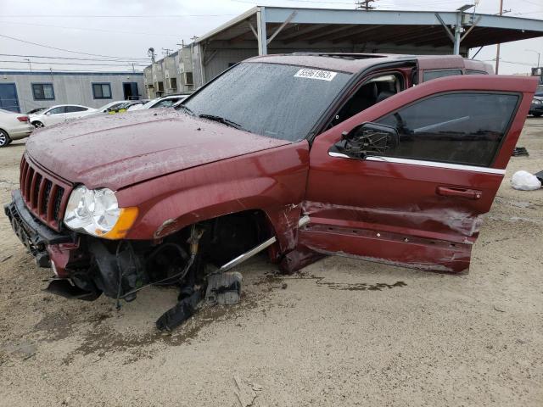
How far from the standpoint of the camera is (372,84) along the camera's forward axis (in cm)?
344

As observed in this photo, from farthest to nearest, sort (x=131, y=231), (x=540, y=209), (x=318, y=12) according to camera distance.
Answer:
(x=318, y=12)
(x=540, y=209)
(x=131, y=231)

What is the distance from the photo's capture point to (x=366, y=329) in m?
2.73

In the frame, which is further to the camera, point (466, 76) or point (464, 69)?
point (464, 69)

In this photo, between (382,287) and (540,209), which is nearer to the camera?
(382,287)

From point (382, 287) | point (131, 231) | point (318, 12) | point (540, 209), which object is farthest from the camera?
point (318, 12)

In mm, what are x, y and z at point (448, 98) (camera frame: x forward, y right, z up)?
(3006, 1273, 754)

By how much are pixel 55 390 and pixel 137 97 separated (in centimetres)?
4227

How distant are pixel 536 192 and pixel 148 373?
6.36m

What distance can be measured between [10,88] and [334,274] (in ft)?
133

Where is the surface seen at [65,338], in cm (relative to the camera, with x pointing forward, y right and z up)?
(261, -128, -84)

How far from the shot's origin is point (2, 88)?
35188 mm

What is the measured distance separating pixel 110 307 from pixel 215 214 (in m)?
1.15

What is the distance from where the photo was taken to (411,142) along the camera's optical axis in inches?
117

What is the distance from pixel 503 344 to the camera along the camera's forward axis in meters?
2.61

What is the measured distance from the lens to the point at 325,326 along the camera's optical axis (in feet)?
9.05

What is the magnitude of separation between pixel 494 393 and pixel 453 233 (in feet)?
3.96

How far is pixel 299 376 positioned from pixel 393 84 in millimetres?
2441

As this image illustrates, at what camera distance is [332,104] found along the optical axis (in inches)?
116

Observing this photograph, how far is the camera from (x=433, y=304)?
3.04 meters

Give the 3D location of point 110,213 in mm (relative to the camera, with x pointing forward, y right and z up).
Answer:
(2188, -842, -51)

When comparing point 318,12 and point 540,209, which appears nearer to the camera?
point 540,209

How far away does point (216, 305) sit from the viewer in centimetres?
296
